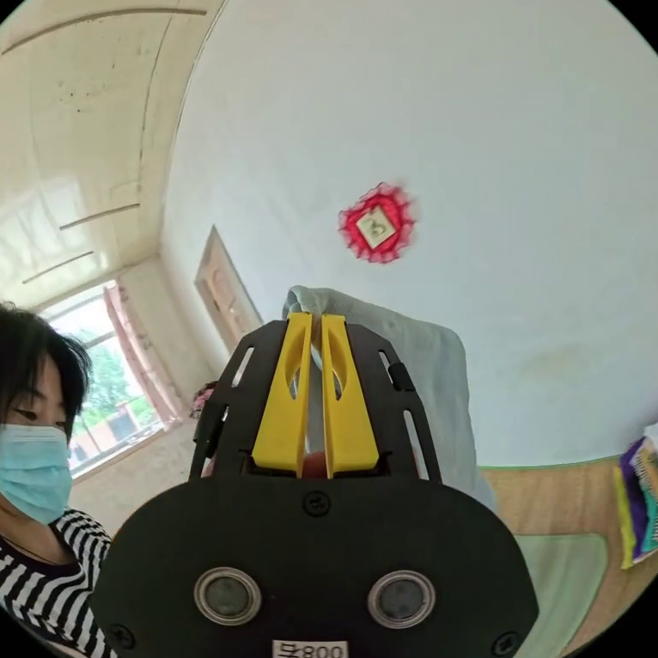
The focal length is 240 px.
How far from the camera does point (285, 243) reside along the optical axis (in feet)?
3.48

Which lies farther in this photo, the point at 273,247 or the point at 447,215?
the point at 273,247

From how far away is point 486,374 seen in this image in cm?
70.3

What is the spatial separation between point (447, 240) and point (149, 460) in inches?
146.50

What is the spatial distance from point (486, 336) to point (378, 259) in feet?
1.45

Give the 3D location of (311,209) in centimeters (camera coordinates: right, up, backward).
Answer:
(-6.8, 48.0, -88.6)

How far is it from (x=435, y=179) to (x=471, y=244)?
0.21 m

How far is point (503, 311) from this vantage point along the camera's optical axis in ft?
1.96

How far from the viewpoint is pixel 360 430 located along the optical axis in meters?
0.07

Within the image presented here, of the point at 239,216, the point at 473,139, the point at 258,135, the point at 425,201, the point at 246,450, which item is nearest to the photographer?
the point at 246,450

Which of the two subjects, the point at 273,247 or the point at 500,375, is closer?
the point at 500,375

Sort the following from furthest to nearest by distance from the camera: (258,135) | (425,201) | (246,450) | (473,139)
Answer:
(258,135) > (425,201) > (473,139) > (246,450)

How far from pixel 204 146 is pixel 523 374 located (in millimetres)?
2013

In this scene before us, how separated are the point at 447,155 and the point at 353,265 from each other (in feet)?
1.64

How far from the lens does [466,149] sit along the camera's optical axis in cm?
47.3

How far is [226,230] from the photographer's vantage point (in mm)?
1344

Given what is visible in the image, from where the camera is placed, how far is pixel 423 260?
2.310 ft

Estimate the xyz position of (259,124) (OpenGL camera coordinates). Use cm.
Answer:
(-31.3, 94.1, -83.2)

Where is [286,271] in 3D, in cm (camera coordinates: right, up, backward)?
(-20.9, 28.0, -114.0)

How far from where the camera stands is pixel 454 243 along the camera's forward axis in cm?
61.8

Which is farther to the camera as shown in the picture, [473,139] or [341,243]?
[341,243]

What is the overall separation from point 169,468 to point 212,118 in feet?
11.72

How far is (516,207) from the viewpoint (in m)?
0.46
